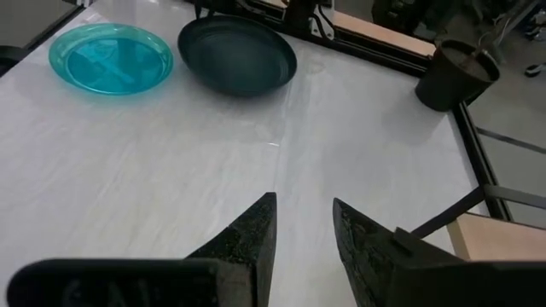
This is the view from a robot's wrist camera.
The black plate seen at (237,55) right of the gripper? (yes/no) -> no
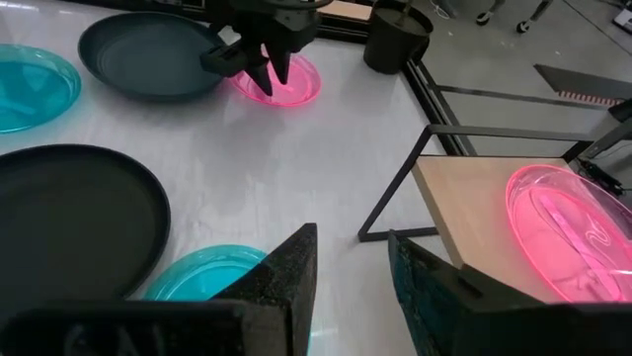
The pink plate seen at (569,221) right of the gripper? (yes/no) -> yes
